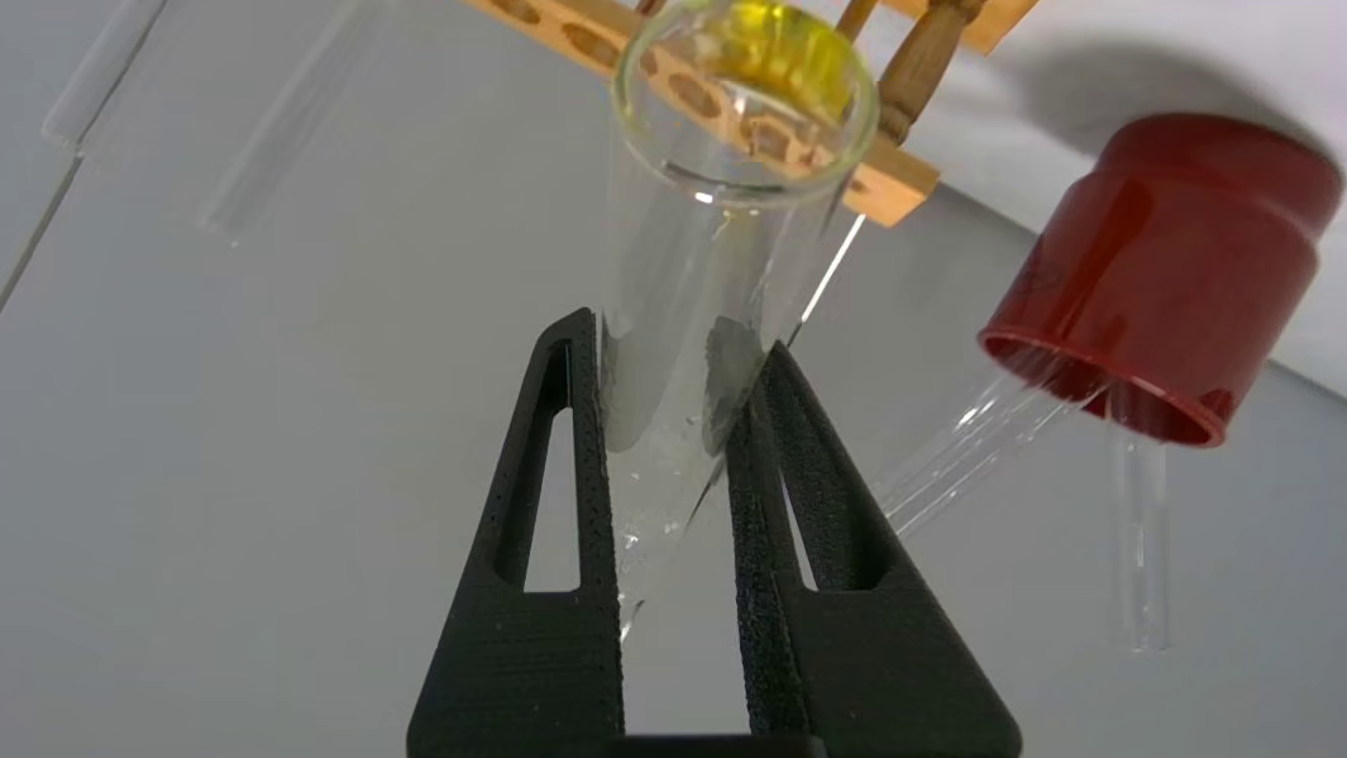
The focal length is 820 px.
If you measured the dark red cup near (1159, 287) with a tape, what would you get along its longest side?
It measures roughly 113 millimeters.
